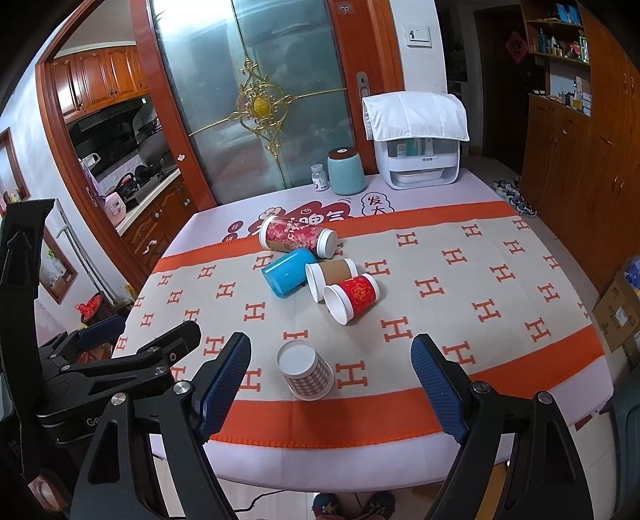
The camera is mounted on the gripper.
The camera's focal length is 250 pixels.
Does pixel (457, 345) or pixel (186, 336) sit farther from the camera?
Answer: pixel (457, 345)
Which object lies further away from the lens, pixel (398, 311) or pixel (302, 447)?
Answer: pixel (398, 311)
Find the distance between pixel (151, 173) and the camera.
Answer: 64.9 in
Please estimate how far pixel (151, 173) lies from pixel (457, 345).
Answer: 97.6 in
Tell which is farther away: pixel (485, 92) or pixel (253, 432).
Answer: pixel (485, 92)
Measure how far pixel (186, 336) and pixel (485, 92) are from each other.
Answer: 153.9 in
